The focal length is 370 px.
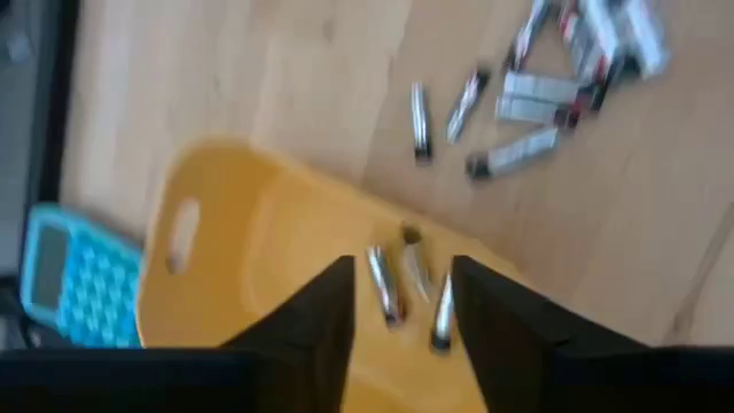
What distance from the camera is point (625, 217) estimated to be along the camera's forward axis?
198 millimetres

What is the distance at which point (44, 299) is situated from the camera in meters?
0.35

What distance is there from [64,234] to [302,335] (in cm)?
37.5

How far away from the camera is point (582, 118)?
0.658 feet

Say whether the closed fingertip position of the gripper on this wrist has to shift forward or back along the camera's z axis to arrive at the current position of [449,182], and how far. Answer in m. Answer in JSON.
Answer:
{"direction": "forward", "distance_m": 0.119}

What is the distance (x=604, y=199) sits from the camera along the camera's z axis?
200 mm

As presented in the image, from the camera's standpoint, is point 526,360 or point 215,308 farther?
point 215,308

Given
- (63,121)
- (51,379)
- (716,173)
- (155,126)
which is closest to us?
(51,379)

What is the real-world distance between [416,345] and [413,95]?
160mm

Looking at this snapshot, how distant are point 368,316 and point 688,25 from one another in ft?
0.78

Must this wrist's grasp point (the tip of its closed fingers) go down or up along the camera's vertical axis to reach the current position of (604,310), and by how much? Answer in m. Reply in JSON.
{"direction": "down", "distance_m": 0.037}

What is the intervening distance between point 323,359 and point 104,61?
37.3 centimetres

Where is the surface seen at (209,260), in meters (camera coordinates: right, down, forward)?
(-0.110, 0.035, 0.254)

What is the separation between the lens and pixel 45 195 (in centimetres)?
35.8

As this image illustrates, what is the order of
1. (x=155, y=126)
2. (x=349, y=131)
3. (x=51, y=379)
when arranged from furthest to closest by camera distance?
(x=155, y=126), (x=349, y=131), (x=51, y=379)

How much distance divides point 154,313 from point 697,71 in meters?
0.33

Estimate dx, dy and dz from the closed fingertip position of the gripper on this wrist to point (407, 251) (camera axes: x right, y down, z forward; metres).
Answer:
(0.014, 0.008, 0.131)

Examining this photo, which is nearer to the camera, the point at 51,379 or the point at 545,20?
the point at 51,379

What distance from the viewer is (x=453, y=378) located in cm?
23.5

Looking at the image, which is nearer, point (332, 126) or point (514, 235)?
point (514, 235)

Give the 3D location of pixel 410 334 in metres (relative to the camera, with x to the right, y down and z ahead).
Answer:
(0.026, 0.082, 0.243)

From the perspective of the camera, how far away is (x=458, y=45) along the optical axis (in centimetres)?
22.1

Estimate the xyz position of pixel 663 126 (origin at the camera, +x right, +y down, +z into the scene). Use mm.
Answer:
(151, -43, 189)

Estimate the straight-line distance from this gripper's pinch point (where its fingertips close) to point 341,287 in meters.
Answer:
0.03

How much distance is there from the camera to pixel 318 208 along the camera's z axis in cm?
26.0

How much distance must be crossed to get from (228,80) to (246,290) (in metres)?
0.16

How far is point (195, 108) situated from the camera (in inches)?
11.55
